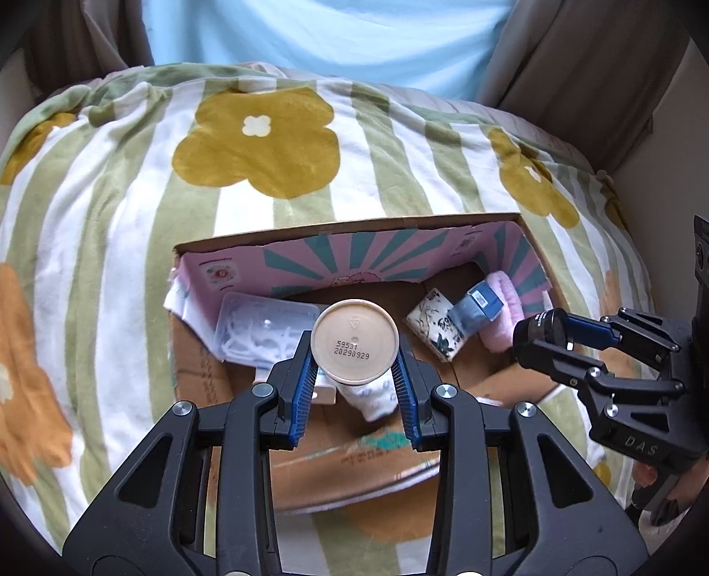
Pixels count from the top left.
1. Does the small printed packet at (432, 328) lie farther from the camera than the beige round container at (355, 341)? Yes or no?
yes
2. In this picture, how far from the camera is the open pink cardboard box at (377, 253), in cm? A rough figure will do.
roughly 23 centimetres
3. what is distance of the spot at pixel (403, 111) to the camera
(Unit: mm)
roughly 459 millimetres
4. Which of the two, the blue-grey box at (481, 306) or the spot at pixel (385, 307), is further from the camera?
the spot at pixel (385, 307)
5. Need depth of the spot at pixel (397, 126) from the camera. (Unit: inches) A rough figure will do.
roughly 18 inches
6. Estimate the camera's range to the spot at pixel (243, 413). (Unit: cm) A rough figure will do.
roughly 7 centimetres
